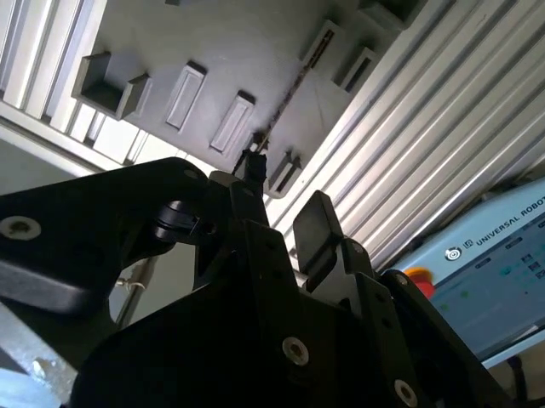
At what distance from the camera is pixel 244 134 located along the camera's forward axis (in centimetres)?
30.6

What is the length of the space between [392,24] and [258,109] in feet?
0.400

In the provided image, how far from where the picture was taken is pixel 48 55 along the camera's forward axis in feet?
0.916

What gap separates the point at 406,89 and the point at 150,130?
9.15 inches

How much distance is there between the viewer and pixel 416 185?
1.134 ft

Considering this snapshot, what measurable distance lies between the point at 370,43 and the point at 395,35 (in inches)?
0.83

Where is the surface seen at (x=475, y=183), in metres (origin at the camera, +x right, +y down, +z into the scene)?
(0.210, -0.021, 0.344)

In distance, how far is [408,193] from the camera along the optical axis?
13.73 inches

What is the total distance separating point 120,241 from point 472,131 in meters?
0.337

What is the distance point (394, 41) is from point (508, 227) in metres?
0.216

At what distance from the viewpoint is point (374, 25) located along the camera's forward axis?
0.267 meters

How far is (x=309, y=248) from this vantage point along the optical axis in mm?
130

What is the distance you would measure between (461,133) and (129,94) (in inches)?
11.63

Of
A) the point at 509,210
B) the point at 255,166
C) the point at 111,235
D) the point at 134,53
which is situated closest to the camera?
the point at 111,235

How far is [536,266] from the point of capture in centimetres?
36.4

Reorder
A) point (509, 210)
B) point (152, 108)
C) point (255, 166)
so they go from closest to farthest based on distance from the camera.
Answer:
point (255, 166) → point (152, 108) → point (509, 210)

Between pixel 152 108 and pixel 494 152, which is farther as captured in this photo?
pixel 494 152

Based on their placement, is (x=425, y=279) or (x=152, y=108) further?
(x=425, y=279)

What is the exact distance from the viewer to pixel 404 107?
12.02 inches

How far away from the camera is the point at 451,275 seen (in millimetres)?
369

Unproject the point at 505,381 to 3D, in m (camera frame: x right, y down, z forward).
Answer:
(1.263, 0.963, 1.802)

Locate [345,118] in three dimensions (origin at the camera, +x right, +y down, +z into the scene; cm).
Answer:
(6.8, -7.8, 30.9)

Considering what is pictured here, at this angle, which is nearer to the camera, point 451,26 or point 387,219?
point 451,26
